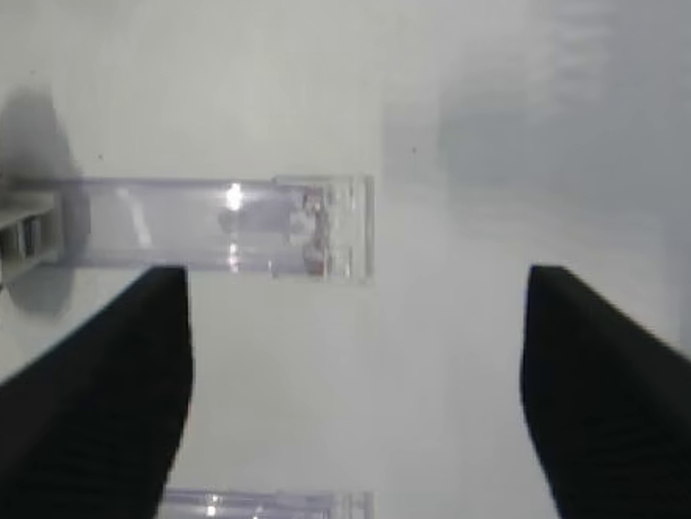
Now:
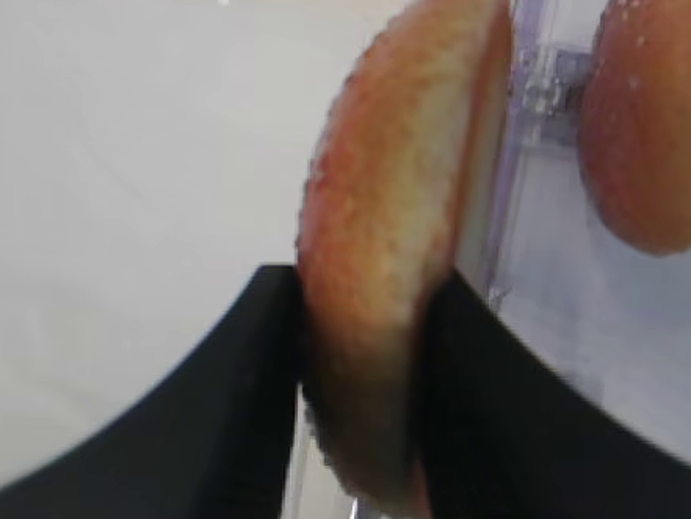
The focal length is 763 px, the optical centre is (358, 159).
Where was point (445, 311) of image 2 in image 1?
on the gripper
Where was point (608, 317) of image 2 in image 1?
[43, 28]
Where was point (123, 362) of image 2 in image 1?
out of view
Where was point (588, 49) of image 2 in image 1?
out of view
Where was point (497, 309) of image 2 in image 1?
out of view
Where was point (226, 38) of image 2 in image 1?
out of view
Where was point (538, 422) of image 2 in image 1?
on the gripper
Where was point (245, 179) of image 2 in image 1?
out of view
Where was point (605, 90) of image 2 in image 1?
out of view
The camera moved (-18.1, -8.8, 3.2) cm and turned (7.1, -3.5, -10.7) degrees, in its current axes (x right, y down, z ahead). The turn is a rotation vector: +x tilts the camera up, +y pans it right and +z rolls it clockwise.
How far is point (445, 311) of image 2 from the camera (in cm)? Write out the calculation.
In image 1: it moves with the camera, so can't triangulate
Depth: about 10.1 cm
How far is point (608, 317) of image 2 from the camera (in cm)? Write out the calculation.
In image 1: (43, 28)
Lens distortion: small
Corrected for the turn = (43, 28) rotated by (-7.1, 3.5, 10.7) degrees = (121, 76)
Disparity in x = 121 - 608 = -487 px
Pixels from centre = 121 - 358 = -237 px
Depth = (focal length * move right - pixels from centre * move ahead) / disparity = (763 * (-18.1) - (-237) * 3.2) / (-487) = (-13810.3 - (-758.4)) / (-487) = -13051.9 / (-487) = 26.8 cm
